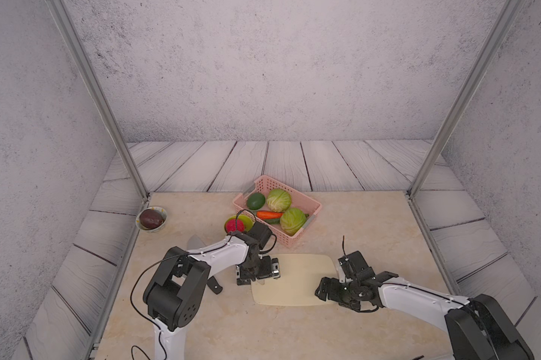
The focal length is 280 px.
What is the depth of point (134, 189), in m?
1.21
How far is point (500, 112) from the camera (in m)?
0.81
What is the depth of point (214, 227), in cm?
111.3
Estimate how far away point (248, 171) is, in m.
1.19
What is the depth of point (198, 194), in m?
1.24
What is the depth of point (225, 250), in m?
0.64
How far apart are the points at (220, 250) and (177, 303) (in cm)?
15.0
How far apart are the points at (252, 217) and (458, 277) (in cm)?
75.7
